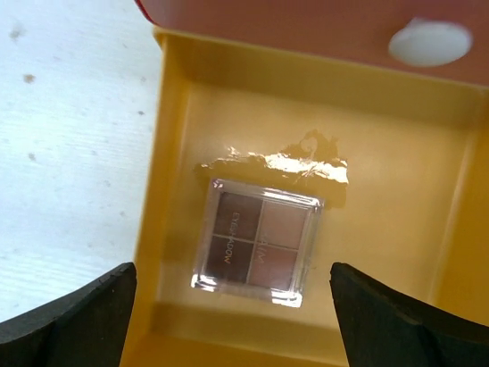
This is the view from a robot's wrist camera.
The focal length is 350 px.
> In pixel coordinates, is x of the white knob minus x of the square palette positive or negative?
Positive
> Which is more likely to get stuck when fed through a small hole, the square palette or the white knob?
The square palette
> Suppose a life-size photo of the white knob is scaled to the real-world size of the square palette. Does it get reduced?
No
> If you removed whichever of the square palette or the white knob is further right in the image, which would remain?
The square palette
